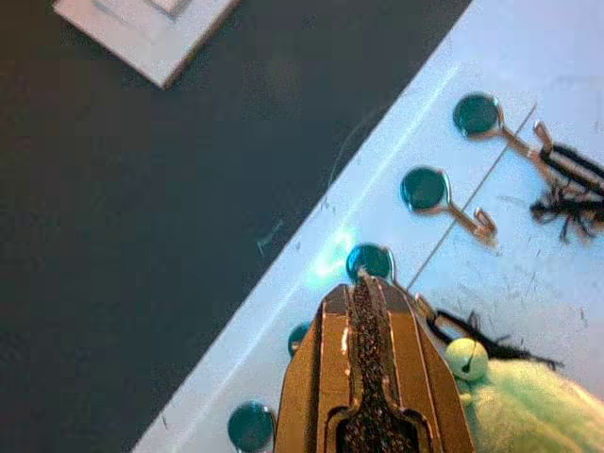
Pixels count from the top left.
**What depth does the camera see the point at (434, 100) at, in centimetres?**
17.7 centimetres.

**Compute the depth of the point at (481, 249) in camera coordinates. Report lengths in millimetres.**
161 millimetres.

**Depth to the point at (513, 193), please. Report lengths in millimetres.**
164 millimetres.

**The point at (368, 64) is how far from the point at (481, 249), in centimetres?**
10.2 centimetres.

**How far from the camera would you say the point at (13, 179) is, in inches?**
7.8 inches.

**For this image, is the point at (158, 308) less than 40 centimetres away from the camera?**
Yes.

